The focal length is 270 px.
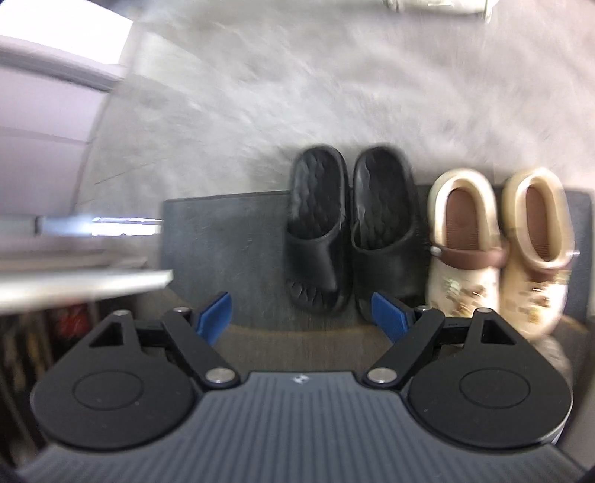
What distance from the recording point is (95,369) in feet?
0.159

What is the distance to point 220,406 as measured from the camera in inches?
1.82

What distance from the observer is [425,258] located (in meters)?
0.373

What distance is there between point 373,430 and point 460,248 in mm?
367

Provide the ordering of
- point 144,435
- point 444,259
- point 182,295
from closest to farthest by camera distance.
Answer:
point 144,435 < point 444,259 < point 182,295

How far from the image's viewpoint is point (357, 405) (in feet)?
0.156

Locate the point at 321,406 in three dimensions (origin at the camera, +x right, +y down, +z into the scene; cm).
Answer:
(0.4, 3.6, 4.8)

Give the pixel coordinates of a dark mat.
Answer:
(223, 238)

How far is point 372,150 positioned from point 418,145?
10.8 centimetres

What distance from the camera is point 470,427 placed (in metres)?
0.036

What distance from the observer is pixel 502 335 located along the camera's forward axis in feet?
0.218

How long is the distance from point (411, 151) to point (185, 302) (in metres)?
0.587

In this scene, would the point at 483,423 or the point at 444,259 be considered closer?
the point at 483,423

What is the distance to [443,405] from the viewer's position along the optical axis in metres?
0.044

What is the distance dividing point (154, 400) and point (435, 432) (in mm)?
58

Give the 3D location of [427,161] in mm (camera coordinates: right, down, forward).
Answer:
(222, -121, 440)

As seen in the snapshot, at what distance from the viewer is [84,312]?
572 millimetres

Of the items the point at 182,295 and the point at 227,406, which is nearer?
the point at 227,406
